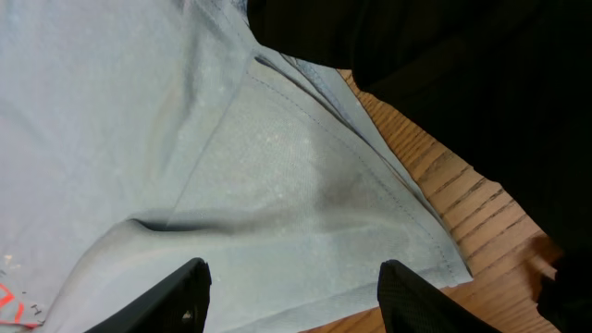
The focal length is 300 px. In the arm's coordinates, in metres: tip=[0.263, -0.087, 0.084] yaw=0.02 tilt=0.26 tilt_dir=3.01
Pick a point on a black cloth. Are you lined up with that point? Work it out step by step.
Black cloth: at (477, 65)
Spot straight below the gripper: (334, 166)
Error right in the picture ≈ 0.060 m
Error up in the picture ≈ 0.060 m
Picture right, in the arm's axes = (cos(yaw), sin(yaw)) = (cos(0.02), sin(0.02)) = (1.000, 0.020)
Picture up, in the arm's axes = (-sin(yaw), cos(yaw)) = (-0.020, 1.000)
Move = error right · picture right + error up · picture up = 0.060 · (1.000, 0.020) + 0.060 · (-0.020, 1.000) = (0.059, 0.061) m
New position = tip + move = (0.263, -0.087) + (0.059, 0.061) = (0.322, -0.026) m
Length of the move = √(0.059² + 0.061²) = 0.085 m
Lined up (within 0.02 m)? 0.085 ≥ 0.02, so no
